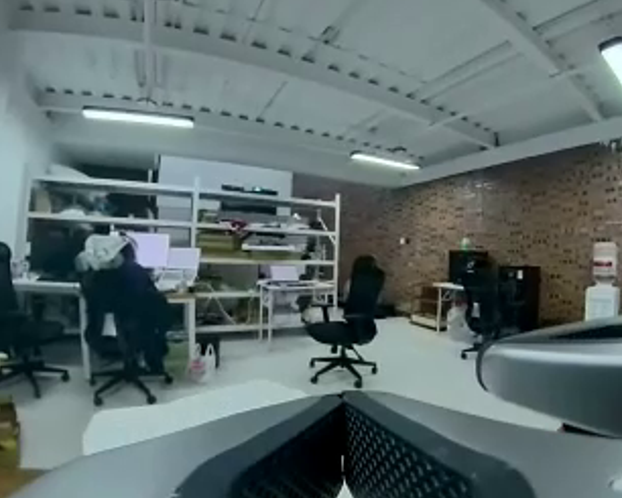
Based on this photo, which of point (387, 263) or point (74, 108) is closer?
point (74, 108)

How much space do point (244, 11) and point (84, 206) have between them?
120.95 inches

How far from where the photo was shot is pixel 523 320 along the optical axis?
3.023 meters

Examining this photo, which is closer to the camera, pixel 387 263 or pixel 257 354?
pixel 257 354

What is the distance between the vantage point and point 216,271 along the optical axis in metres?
3.904

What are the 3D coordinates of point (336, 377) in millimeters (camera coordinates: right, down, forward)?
(220, 1152, 2629)

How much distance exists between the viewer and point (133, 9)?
1706 mm

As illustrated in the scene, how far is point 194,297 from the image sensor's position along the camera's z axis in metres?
2.521

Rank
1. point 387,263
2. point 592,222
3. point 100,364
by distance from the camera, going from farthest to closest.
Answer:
1. point 387,263
2. point 592,222
3. point 100,364

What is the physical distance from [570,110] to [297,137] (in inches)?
135.33

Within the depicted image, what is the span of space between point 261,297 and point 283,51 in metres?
2.656

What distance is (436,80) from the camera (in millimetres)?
2559

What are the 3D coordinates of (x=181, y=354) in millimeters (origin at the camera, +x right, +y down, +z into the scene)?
(-1143, 940, 2547)

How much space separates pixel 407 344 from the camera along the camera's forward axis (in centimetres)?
359.2

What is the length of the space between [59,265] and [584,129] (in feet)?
18.855

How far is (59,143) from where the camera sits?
3.365m

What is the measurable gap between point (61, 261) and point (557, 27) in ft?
15.872

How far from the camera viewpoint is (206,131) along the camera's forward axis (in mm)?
3894

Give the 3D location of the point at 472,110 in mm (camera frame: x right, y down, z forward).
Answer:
(1761, -1510, 2891)

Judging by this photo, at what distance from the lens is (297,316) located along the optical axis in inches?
161.30

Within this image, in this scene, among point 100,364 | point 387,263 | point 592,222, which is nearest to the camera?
point 100,364

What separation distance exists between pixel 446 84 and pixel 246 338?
11.793 ft

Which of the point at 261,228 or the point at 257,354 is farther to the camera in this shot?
the point at 261,228
